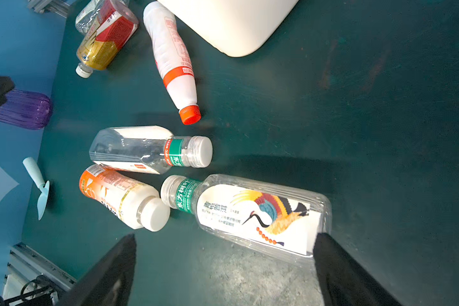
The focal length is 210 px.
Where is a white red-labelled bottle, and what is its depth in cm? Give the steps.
Position in the image: (171, 56)
Edges: (153, 1), (193, 123)
Size in pixels = √((193 - 153)² + (123 - 1)²) = 128 px
True size ≈ 20.5 cm
Depth = focal length · true size / size in pixels = 210 · 20.5 / 128 = 33.6 cm
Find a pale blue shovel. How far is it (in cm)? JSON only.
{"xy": [30, 163], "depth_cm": 59.8}
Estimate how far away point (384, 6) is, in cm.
23.1
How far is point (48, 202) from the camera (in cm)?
55.7
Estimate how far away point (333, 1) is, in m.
0.261
